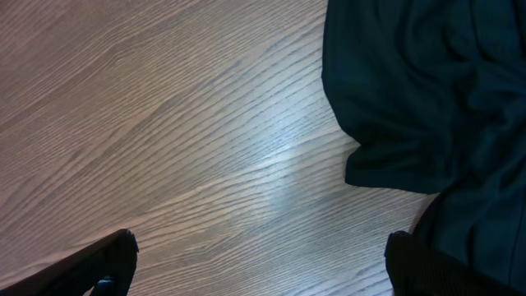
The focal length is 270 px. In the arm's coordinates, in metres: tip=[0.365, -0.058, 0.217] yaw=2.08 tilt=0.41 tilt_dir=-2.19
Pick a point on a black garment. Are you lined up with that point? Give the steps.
Black garment: at (424, 65)
Where the gripper would land: (296, 165)
Offset right in the image ≈ 0.128 m
Offset up in the image ≈ 0.107 m
Image right, in the arm's axes = (cos(yaw), sin(yaw)) = (cos(2.08), sin(2.08)) = (-0.487, 0.873)
Image up, in the arm's axes = (-sin(yaw), cos(yaw)) = (-0.873, -0.487)
Move = offset right × image right + offset up × image up = 0.128 × (-0.487, 0.873) + 0.107 × (-0.873, -0.487) = (-0.156, 0.060) m
Target = tip + move = (0.365, -0.058) + (-0.156, 0.060) = (0.209, 0.002) m
Length of the move = √((-0.156)² + 0.060²) = 0.167 m
Lined up (within 0.02 m)? 0.167 ≥ 0.02, so no
